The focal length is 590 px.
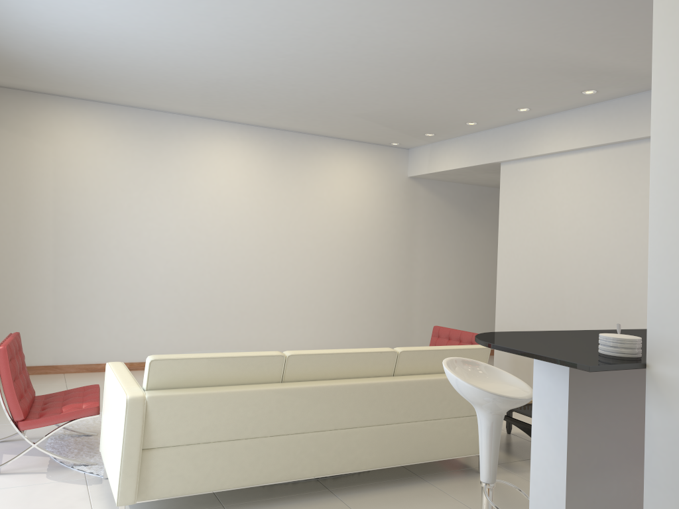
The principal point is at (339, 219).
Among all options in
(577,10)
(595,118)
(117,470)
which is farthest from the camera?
(595,118)

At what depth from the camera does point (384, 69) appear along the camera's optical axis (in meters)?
5.28

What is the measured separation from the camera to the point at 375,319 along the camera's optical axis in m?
8.65

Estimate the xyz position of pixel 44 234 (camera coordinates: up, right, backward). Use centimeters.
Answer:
(-16, -336, -668)

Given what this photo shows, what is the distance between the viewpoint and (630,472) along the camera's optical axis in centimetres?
253

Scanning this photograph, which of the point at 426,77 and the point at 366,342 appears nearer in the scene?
the point at 426,77

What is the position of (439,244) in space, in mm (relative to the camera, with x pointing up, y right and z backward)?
(-393, 1567, -9218)

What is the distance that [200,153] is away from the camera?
7.53m

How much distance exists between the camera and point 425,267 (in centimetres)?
908

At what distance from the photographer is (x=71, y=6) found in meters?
4.22

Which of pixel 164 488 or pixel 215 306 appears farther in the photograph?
pixel 215 306

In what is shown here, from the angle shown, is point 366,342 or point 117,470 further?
point 366,342

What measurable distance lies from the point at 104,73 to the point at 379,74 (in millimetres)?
2748

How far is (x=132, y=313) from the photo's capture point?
23.3 feet

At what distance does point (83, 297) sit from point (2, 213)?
4.22ft

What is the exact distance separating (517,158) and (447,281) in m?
2.91

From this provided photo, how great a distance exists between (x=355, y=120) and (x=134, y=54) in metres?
2.91

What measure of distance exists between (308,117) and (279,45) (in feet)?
8.19

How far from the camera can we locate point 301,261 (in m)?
8.13

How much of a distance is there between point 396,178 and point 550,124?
2.81 metres

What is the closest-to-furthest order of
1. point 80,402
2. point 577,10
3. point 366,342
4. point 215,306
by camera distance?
1. point 577,10
2. point 80,402
3. point 215,306
4. point 366,342

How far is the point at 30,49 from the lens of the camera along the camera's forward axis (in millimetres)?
5208

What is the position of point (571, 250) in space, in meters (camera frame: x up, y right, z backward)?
(-0.32, 2.47, -6.25)
